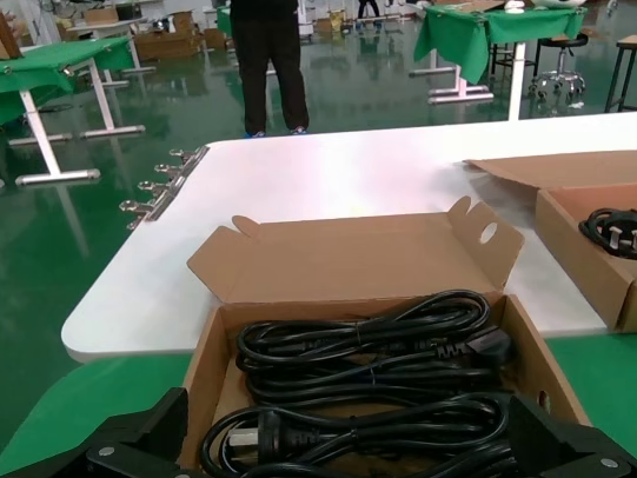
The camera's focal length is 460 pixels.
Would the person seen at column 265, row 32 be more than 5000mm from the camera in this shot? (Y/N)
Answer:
N.
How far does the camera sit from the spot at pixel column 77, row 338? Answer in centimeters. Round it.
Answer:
43
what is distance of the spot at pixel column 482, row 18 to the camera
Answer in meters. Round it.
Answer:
2.42
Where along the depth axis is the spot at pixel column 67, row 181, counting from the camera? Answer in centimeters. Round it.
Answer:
280
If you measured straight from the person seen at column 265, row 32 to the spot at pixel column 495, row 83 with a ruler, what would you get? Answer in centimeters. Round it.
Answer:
218
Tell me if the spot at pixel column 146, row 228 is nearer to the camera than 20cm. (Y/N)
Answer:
N.
